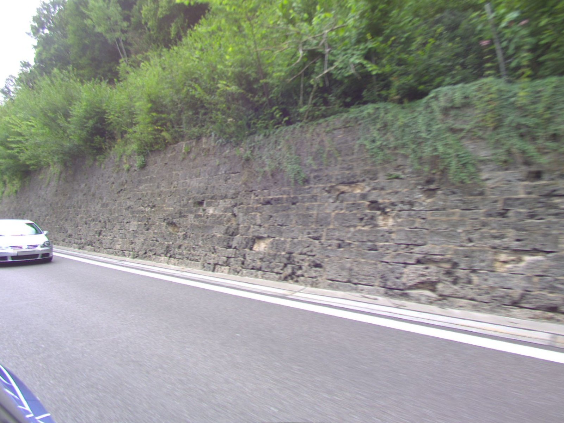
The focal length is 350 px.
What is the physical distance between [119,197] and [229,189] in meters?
7.14

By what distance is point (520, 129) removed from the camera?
16.3ft

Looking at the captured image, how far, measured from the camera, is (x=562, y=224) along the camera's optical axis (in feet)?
14.5

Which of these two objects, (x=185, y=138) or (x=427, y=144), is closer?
(x=427, y=144)

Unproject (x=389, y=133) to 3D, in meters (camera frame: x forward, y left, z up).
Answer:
(6.46, -2.00, 1.40)

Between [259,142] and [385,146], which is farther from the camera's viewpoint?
[259,142]

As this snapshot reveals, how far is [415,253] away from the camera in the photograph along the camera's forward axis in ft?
18.4

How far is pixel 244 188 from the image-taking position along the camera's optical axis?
8960 mm

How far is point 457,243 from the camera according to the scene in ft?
17.2

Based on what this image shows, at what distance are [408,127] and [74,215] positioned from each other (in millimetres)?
16919

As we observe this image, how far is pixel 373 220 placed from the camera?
6.27m

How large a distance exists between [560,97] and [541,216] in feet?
5.35

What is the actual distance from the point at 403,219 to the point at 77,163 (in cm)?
1904

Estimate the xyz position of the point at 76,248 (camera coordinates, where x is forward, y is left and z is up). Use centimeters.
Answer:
(1623, 930, -163)

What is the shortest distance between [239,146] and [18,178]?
31.5 metres

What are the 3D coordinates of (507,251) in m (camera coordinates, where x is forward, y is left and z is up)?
(4.82, -3.15, -0.55)

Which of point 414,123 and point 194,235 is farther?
point 194,235

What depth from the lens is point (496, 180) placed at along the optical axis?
509 cm

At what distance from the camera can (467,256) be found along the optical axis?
512cm

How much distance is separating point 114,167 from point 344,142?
11797mm

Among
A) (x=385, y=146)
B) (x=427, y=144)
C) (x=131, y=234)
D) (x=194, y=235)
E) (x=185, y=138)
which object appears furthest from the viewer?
(x=131, y=234)

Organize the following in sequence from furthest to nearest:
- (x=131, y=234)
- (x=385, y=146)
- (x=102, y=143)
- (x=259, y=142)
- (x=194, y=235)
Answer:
(x=102, y=143)
(x=131, y=234)
(x=194, y=235)
(x=259, y=142)
(x=385, y=146)

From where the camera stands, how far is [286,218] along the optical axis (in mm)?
7716
